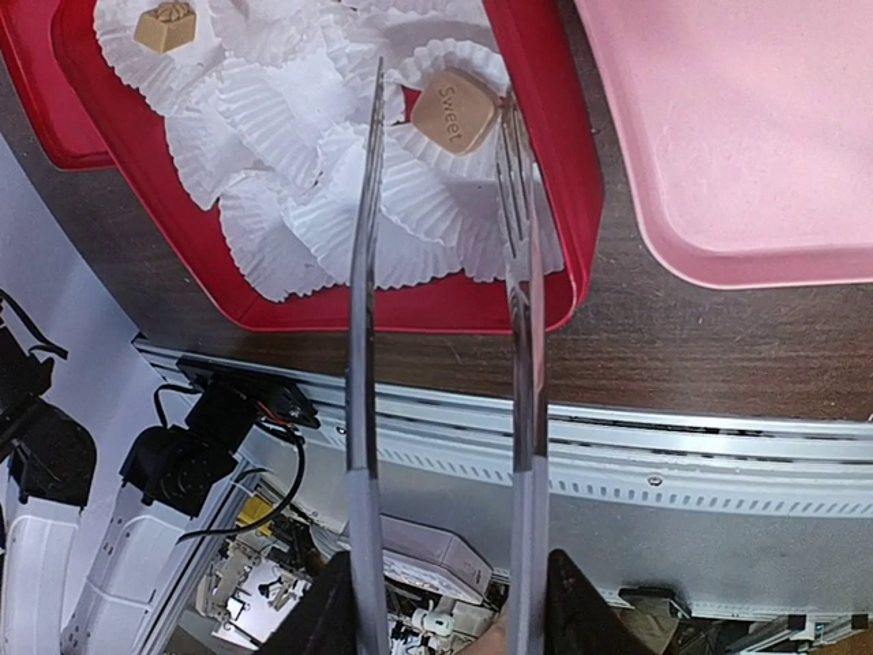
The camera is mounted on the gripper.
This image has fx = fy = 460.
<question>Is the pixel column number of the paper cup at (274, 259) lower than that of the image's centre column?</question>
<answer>yes</answer>
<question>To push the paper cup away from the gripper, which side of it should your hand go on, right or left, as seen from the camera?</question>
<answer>right</answer>
